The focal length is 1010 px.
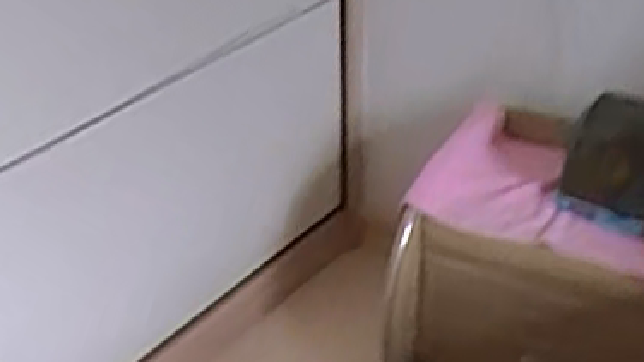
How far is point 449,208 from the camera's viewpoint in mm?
2049

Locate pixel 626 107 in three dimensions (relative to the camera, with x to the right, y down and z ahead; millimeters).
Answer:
(500, -121, 1684)

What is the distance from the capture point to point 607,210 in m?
1.766

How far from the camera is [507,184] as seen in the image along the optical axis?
1919 millimetres

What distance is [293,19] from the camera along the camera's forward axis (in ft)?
7.572

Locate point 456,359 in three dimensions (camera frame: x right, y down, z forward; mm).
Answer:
(265, 352, 1996)

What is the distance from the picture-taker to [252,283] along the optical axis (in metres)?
2.535

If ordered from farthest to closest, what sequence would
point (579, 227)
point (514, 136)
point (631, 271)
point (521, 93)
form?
point (521, 93)
point (514, 136)
point (579, 227)
point (631, 271)

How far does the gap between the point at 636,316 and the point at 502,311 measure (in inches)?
10.37

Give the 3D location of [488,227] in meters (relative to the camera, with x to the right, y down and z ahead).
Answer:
(0.324, 0.090, 1.975)

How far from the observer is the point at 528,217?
1.895 meters

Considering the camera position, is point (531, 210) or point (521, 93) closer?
point (531, 210)

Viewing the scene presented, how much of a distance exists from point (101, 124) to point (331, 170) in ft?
2.640

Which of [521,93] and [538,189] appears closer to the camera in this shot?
[538,189]

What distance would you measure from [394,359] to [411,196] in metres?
0.349

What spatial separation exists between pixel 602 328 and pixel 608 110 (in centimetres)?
36.5

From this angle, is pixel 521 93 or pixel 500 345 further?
pixel 521 93

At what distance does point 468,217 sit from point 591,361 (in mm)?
389

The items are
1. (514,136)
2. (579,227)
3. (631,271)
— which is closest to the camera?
(631,271)

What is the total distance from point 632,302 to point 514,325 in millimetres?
261

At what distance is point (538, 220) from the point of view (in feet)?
6.280

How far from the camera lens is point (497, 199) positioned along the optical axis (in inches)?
75.96

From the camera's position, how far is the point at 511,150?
2.095 m
